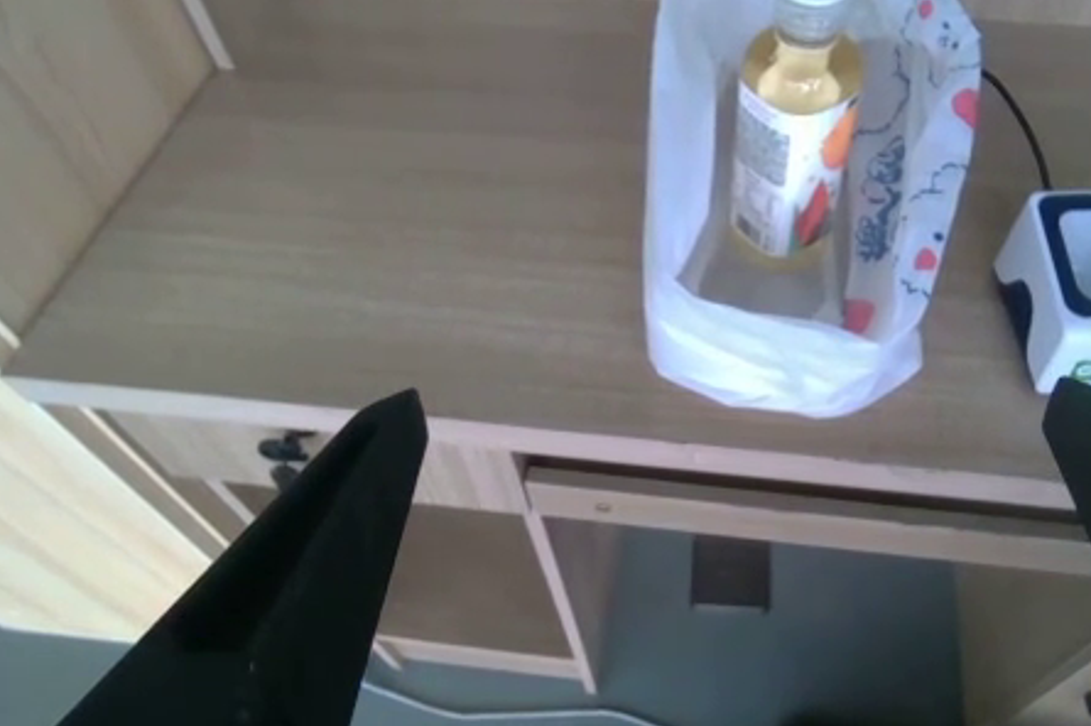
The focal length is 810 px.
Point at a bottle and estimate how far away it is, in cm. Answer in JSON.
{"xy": [800, 74], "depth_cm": 41.8}
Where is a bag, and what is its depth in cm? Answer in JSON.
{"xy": [768, 361], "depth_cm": 40.3}
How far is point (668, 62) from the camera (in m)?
0.45
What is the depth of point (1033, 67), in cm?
64.7
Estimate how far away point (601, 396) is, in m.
0.47
